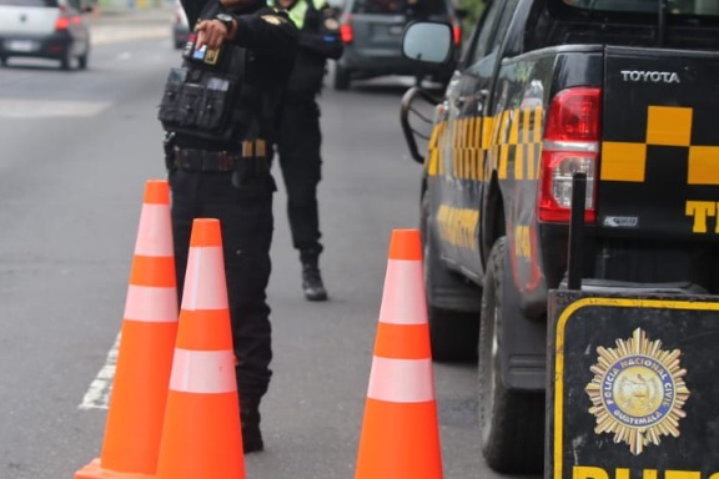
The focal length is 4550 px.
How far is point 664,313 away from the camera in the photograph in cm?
1163

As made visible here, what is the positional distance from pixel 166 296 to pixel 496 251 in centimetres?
122

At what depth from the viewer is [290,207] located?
25.0 metres

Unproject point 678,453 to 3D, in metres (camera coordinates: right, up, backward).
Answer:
(0.81, -0.55, -11.61)

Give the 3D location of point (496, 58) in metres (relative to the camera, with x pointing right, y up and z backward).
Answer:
(0.51, 0.68, -17.12)

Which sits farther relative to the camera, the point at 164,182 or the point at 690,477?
the point at 164,182

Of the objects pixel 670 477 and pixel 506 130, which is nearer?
pixel 670 477

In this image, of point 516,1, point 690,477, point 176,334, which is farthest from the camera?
point 516,1

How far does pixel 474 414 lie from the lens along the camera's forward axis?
18099 mm

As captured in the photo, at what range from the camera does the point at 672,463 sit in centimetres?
1160

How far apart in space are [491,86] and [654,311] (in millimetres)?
4817

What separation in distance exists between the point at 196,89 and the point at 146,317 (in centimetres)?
133

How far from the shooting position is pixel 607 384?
11.6m

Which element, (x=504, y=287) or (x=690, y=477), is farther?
(x=504, y=287)

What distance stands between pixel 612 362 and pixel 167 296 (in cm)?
352

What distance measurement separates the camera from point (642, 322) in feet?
38.2

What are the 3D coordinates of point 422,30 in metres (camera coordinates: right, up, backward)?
(0.26, 0.86, -18.67)

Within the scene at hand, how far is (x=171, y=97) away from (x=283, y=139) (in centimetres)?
841

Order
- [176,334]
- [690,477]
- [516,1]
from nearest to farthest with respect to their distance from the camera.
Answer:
1. [690,477]
2. [176,334]
3. [516,1]

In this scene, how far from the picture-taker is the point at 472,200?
17186mm

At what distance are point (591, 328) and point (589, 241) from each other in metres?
1.89

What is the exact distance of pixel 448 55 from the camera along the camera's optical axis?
18.8 meters

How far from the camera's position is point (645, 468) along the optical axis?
38.0 feet
